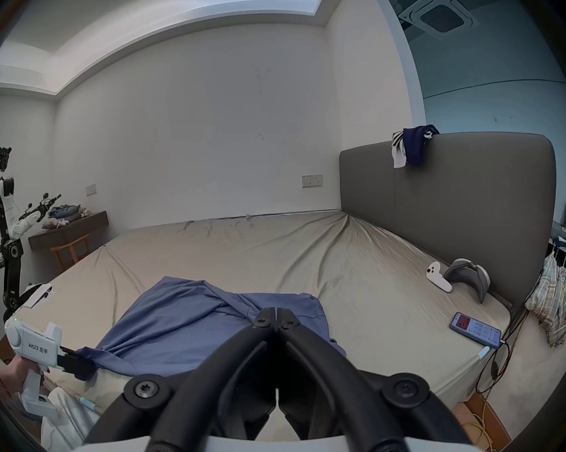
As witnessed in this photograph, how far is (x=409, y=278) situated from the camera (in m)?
0.537

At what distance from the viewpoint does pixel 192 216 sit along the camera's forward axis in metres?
1.490

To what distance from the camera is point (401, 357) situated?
0.907 ft

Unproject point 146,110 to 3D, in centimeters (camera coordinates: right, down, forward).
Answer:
(-117.6, -102.1, 115.6)

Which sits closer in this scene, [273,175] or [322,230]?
[322,230]

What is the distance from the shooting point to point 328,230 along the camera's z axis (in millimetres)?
1069

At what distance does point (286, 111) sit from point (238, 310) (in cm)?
147.4

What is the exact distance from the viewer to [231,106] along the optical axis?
4.227ft

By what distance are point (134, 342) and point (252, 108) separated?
5.237 feet

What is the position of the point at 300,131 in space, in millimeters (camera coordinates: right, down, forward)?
(149, -775, 1425)

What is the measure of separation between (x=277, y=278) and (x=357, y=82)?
4.540ft

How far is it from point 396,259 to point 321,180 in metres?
1.045

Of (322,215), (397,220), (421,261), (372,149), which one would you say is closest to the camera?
(421,261)

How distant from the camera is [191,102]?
4.010ft

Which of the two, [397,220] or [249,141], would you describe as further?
[249,141]

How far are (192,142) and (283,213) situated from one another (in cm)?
96.4

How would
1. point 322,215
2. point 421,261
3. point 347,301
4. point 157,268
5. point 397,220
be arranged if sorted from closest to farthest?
1. point 347,301
2. point 421,261
3. point 157,268
4. point 397,220
5. point 322,215

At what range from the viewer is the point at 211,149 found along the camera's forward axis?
4.479 feet

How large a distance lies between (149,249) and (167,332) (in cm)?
76.2

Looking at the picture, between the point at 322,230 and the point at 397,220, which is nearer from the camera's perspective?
the point at 397,220

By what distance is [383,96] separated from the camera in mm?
839

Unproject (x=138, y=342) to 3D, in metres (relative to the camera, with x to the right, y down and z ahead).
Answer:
(-0.355, 0.289, 0.315)

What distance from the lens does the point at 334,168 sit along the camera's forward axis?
61.02 inches
